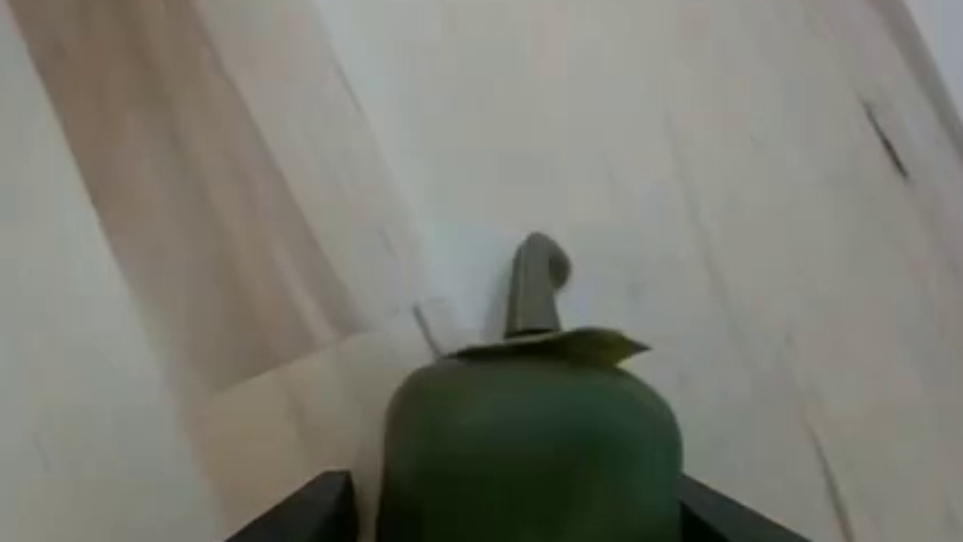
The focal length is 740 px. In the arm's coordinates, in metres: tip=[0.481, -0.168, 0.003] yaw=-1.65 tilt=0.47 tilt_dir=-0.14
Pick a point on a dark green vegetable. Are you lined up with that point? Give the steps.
Dark green vegetable: at (534, 536)
Spot straight below the gripper: (502, 509)
Gap right in the image ≈ 0.001 m
Gap up in the image ≈ -0.002 m
Image right, in the arm's axes = (cos(yaw), sin(yaw)) = (cos(-1.65), sin(-1.65)) = (-0.079, -0.997)
Image up, in the arm's axes = (-sin(yaw), cos(yaw)) = (0.997, -0.079)
Move = gap right × image right + gap up × image up = 0.001 × (-0.079, -0.997) + (-0.002) × (0.997, -0.079) = (-0.002, -0.001) m
New position = tip + move = (0.481, -0.168) + (-0.002, -0.001) = (0.479, -0.169) m
Distance to move = √((-0.002)² + (-0.001)²) = 0.002 m
Lined up (within 0.02 m)? 0.002 < 0.02, so yes
